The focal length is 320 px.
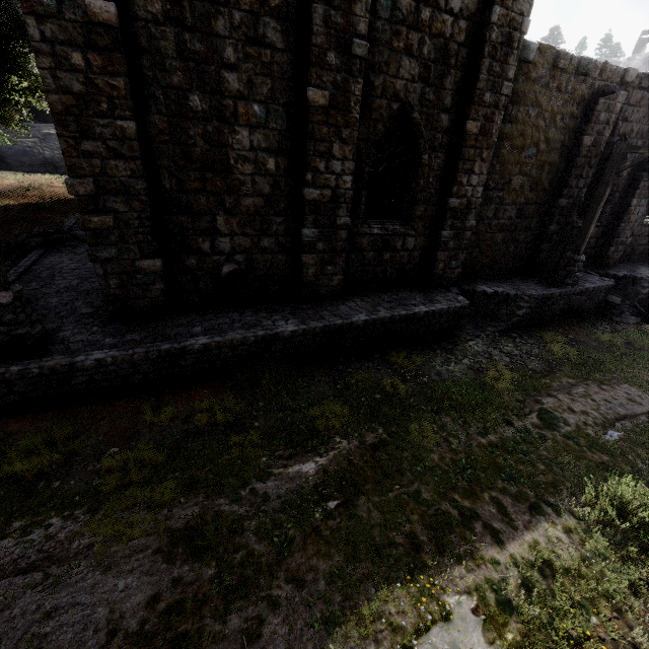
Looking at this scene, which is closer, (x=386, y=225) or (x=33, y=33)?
(x=33, y=33)

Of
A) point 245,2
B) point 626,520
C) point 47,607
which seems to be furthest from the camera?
point 245,2

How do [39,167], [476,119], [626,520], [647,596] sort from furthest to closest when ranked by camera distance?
[39,167]
[476,119]
[626,520]
[647,596]

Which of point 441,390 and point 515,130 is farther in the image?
point 515,130

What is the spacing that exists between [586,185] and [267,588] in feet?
51.3

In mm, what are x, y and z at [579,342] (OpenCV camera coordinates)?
(8737, 608, 11117)

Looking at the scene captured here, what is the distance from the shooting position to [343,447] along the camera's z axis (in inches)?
233

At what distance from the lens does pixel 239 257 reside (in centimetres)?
839

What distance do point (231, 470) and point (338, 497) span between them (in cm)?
175

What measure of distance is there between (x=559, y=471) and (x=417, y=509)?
298 centimetres

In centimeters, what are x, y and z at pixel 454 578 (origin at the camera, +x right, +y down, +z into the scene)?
(167, 325, 415)

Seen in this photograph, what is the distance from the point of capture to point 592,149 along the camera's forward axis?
11.3 meters

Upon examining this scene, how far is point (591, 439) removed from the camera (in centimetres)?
672

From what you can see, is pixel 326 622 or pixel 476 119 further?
pixel 476 119

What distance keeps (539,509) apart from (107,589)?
6160mm

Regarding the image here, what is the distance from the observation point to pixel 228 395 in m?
6.96

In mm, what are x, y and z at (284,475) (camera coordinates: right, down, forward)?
(-652, 2451, 5281)

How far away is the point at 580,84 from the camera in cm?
1023

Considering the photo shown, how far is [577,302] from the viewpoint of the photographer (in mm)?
12328

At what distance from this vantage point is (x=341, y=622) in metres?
3.69

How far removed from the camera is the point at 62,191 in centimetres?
2100

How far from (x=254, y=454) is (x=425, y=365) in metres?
5.19

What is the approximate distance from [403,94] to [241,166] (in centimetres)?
445
